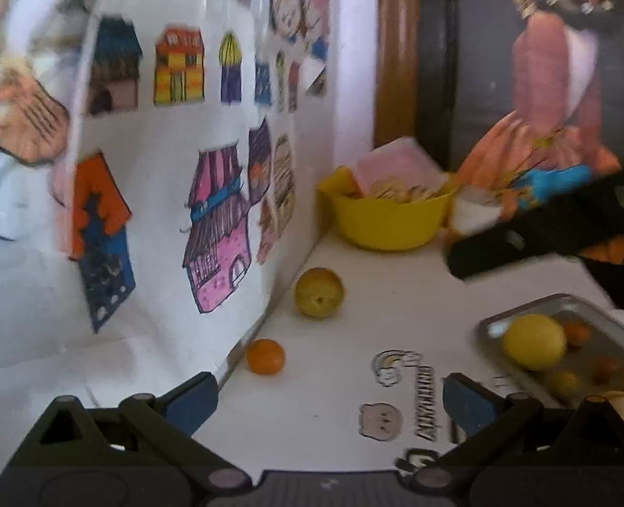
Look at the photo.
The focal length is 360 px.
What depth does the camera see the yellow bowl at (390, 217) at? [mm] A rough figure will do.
470 millimetres.
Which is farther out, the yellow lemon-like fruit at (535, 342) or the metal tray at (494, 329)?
The metal tray.
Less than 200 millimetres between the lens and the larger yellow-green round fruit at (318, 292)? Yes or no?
No.
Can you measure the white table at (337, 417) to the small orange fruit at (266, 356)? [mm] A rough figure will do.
78 millimetres.
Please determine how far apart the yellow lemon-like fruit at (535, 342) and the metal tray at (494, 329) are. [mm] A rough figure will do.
72 millimetres.
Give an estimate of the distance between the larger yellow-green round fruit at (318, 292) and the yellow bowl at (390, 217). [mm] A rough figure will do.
181 millimetres.
